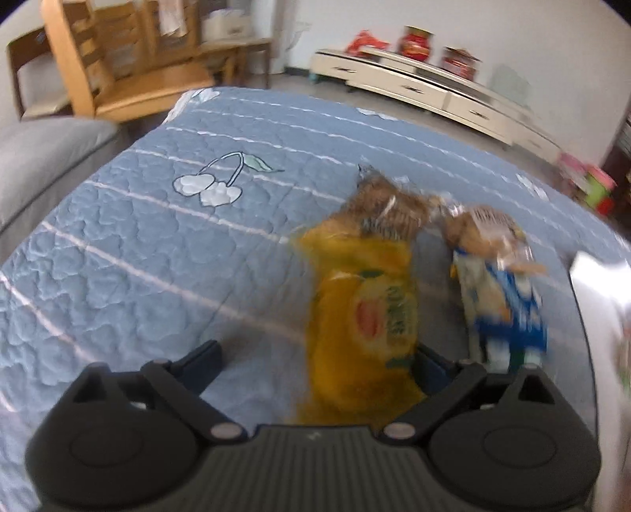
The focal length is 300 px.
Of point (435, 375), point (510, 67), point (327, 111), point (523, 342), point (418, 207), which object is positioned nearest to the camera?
point (435, 375)

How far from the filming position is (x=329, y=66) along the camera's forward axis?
6.325 ft

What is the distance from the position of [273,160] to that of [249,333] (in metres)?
0.177

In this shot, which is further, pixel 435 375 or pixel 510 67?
pixel 510 67

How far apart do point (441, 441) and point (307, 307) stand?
11.6 centimetres

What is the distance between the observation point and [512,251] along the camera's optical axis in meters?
0.164

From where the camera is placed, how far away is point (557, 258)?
0.802 ft

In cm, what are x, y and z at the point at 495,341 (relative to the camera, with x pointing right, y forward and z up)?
(10.0, 14.0, -3.4)

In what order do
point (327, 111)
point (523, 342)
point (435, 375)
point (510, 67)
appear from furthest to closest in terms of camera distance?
point (510, 67), point (327, 111), point (523, 342), point (435, 375)

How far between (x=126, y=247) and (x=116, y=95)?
2.461ft

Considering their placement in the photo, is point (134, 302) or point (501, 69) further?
point (501, 69)

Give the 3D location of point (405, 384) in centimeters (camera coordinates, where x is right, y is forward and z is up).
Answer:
(4.0, 12.1, -4.6)

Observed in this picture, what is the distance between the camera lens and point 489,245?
0.549ft

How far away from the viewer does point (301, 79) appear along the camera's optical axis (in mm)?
2172

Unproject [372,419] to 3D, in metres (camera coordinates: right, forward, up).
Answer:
(0.027, 0.127, -0.065)

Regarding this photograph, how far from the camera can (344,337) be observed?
4.56 inches

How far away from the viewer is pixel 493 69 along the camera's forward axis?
5.274 feet

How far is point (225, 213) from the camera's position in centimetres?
20.4

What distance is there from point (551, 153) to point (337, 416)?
9.268 feet

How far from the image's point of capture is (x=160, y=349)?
0.134 m

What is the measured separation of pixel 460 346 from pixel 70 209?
1.044 feet

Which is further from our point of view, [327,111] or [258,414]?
[327,111]

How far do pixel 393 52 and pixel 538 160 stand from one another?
1.580m
